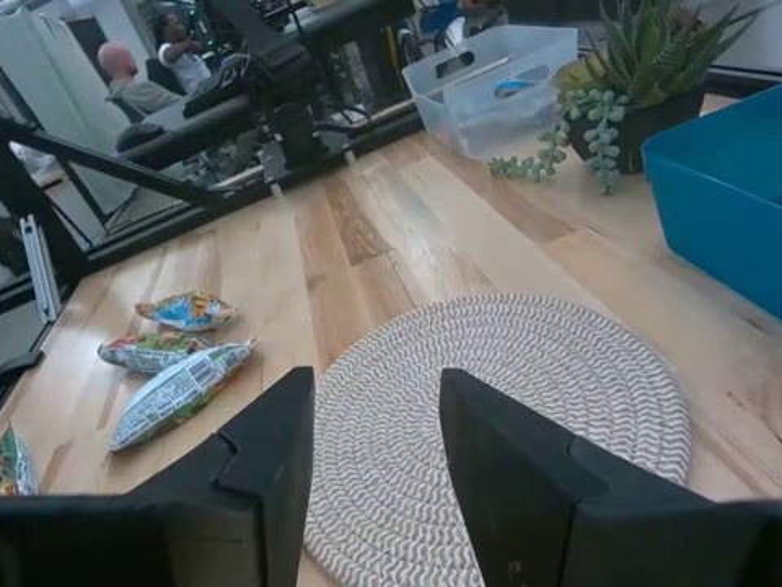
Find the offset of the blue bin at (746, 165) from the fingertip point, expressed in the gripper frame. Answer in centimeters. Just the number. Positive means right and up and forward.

[24.7, 1.8, 23.5]

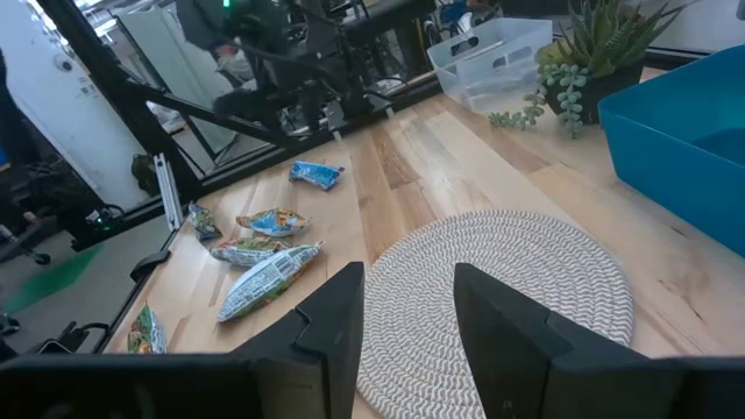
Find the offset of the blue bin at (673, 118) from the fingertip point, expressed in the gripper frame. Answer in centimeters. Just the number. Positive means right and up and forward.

[24.7, 1.8, 23.5]

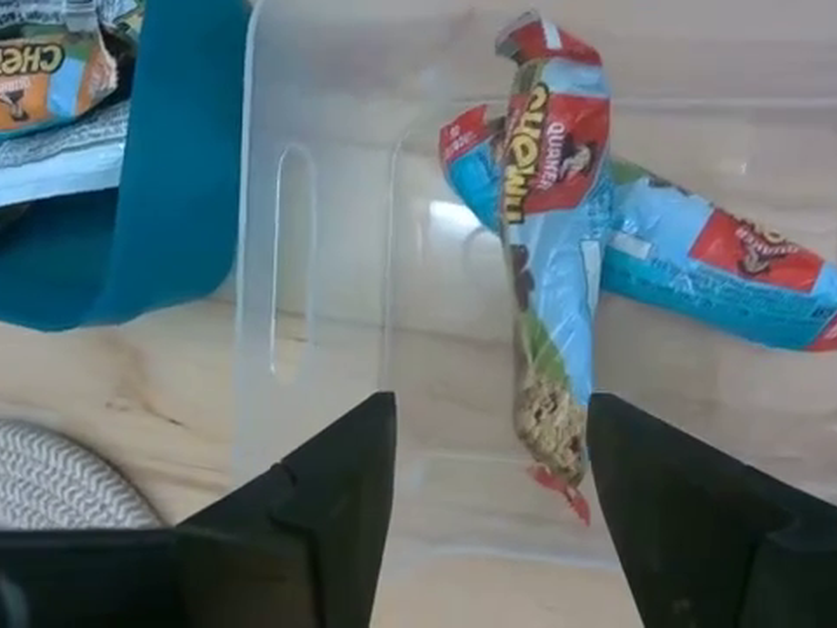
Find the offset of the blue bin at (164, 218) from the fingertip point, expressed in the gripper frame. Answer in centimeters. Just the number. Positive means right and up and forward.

[-8.8, 2.6, 6.3]

